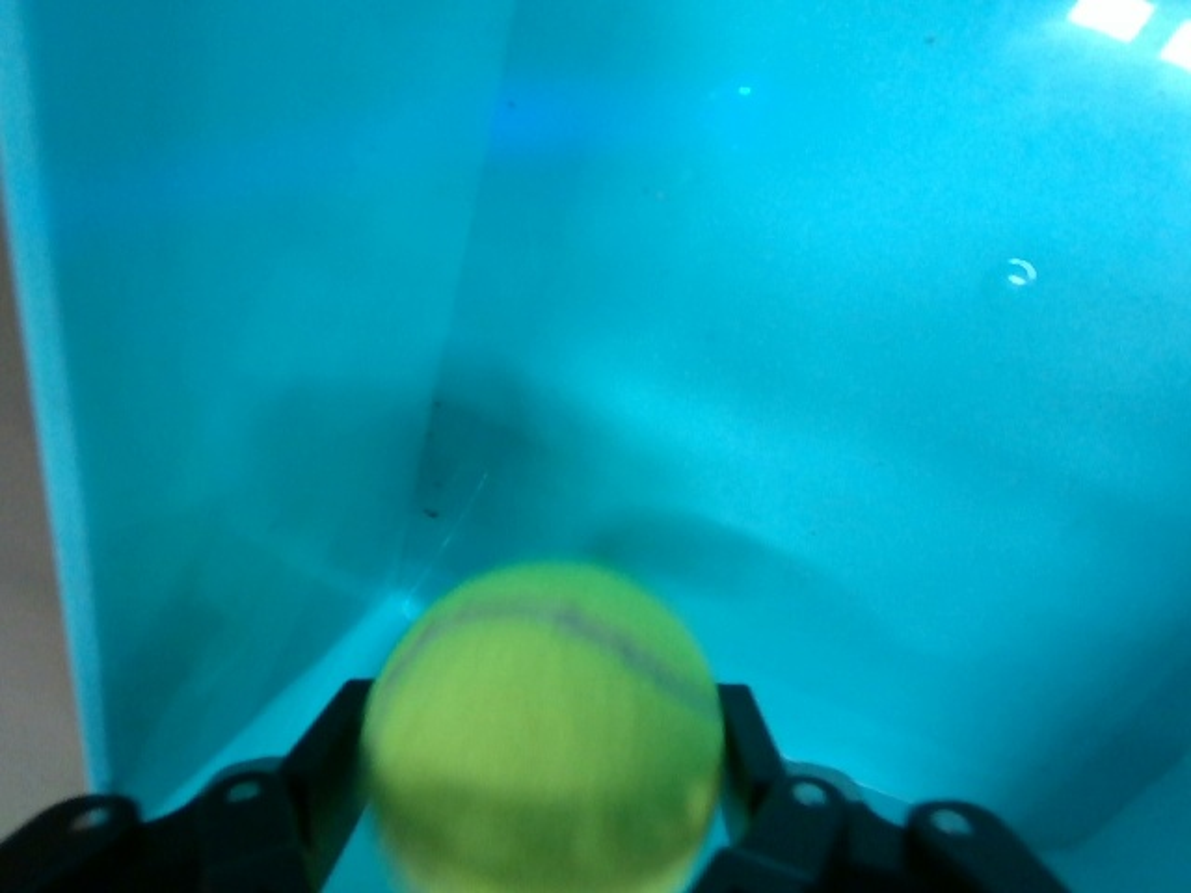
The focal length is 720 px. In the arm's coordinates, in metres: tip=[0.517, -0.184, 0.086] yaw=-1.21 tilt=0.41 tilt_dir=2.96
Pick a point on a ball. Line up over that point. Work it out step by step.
Ball: pixel (544, 728)
Where the gripper would land: (599, 578)
Error right in the picture ≈ 0.005 m (measured in the arm's xy plane; from this camera angle, the point appears left of the landing spot)
Error up in the picture ≈ 0.021 m (measured in the arm's xy plane; from this camera angle, the point appears below the landing spot)
Picture right, in the arm's axes = (cos(yaw), sin(yaw)) = (cos(-1.21), sin(-1.21)) = (0.353, -0.936)
Picture up, in the arm's axes = (-sin(yaw), cos(yaw)) = (0.936, 0.353)
Move = error right * picture right + error up * picture up = 0.005 * (0.353, -0.936) + 0.021 * (0.936, 0.353) = (0.021, 0.003) m
New position = tip + move = (0.517, -0.184) + (0.021, 0.003) = (0.538, -0.181) m
Distance to move = sqrt(0.021^2 + 0.003^2) = 0.021 m
Lined up before the move (within 0.02 m)? 0.021 >= 0.02, so no
